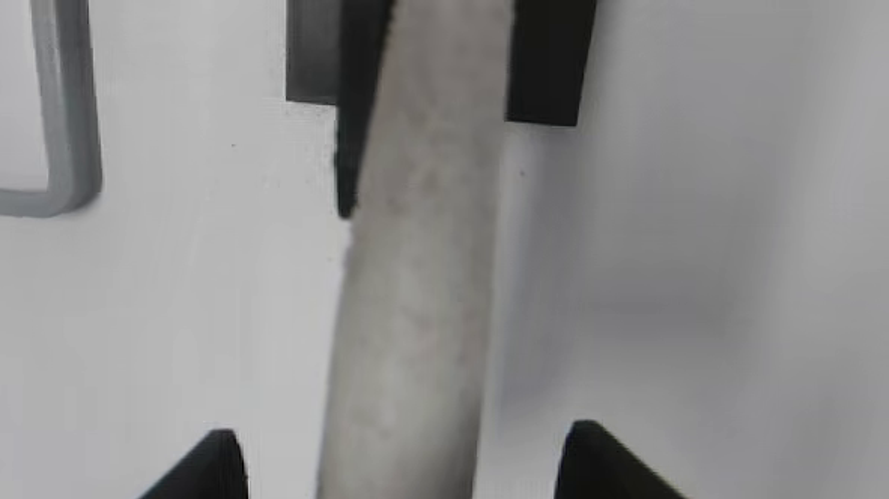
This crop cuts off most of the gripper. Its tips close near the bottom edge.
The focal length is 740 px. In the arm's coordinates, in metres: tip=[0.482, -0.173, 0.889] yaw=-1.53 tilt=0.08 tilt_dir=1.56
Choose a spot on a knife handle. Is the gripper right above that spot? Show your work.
Knife handle: pixel (408, 346)
Spot straight below the gripper: (403, 487)
Offset right in the image: about 0.002 m
Offset up in the image: about 0.040 m
Image right, in the arm's axes = (cos(yaw), sin(yaw)) = (cos(-1.53), sin(-1.53)) = (0.041, -0.999)
Image up, in the arm's axes = (-sin(yaw), cos(yaw)) = (0.999, 0.041)
Move = offset right * image right + offset up * image up = 0.002 * (0.041, -0.999) + 0.040 * (0.999, 0.041) = (0.040, 0.000) m
Goal = tip + move = (0.482, -0.173) + (0.040, 0.000) = (0.522, -0.173) m
Length of the move = sqrt(0.040^2 + 0.000^2) = 0.040 m
Lined up (within 0.02 m)? 0.040 >= 0.02, so no
